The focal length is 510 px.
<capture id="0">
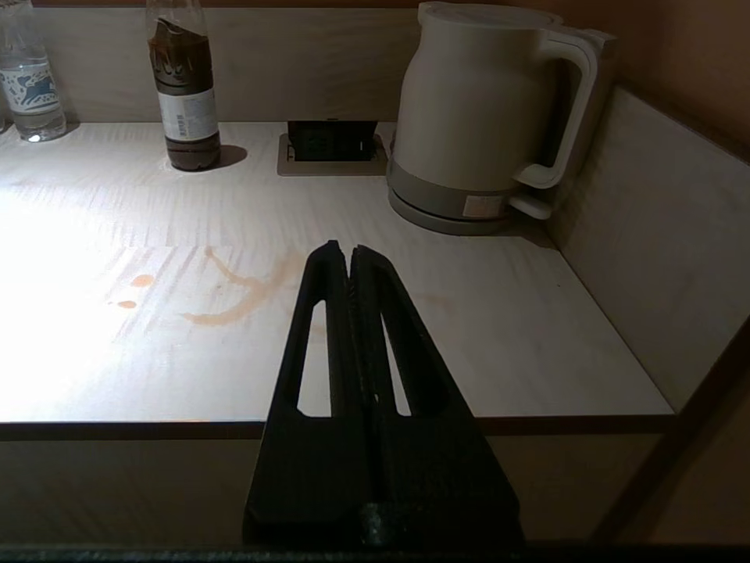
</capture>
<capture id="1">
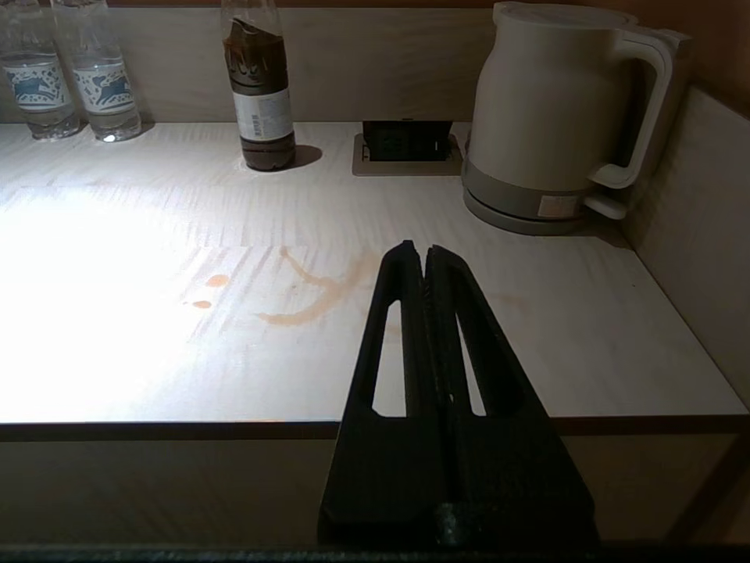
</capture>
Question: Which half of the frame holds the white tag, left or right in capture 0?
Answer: left

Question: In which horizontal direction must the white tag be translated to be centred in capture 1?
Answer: right

